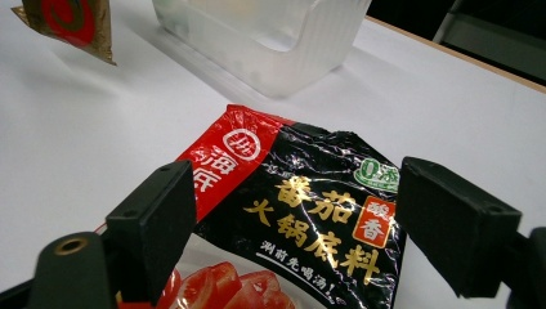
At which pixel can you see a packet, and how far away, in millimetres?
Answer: (303,213), 163 mm
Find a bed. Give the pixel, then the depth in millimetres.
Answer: I can't tell, because I don't see any bed.
